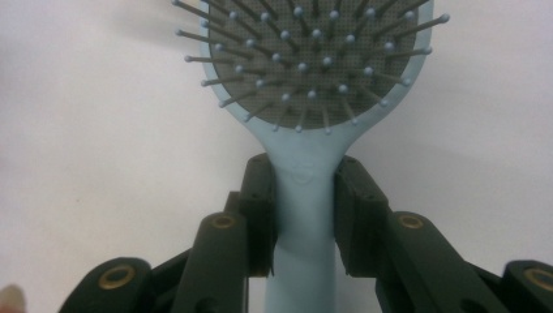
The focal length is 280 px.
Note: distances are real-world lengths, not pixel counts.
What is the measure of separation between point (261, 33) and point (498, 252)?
139 millimetres

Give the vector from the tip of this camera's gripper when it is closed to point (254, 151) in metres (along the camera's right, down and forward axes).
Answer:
(-0.021, -0.009, 0.053)

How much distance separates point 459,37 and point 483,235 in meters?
0.105

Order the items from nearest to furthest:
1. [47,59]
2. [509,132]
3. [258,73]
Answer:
[258,73]
[509,132]
[47,59]

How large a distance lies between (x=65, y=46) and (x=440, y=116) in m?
0.272

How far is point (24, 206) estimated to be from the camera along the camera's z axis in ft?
0.636

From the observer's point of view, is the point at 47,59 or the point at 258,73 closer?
the point at 258,73

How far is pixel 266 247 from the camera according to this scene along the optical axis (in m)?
0.073

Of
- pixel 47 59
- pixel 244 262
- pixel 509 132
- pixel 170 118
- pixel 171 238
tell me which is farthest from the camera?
pixel 47 59

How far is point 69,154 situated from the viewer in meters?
0.196

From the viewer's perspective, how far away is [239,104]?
0.083m

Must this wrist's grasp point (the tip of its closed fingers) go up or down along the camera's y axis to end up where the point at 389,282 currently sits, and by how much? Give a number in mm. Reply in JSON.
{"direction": "down", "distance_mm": 23}

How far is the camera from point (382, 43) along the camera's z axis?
0.239ft

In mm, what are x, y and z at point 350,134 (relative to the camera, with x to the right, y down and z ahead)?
(21, -6, 80)

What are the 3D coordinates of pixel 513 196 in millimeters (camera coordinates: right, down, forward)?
(111, 19, 131)

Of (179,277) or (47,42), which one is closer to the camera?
(179,277)

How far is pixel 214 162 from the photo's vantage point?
0.170 m

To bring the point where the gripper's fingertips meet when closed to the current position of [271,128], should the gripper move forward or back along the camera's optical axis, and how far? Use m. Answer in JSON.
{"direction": "back", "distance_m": 0.030}

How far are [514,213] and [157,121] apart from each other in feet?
0.664

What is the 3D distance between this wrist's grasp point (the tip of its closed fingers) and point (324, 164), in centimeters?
3.0

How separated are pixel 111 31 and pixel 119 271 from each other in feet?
0.727

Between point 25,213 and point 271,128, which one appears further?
point 25,213

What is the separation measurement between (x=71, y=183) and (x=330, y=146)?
19.0 centimetres

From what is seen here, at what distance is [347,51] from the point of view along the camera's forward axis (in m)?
0.074

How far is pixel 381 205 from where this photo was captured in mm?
69

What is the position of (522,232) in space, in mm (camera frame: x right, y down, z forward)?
(111, 35, 127)

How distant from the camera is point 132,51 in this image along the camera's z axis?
0.206 metres
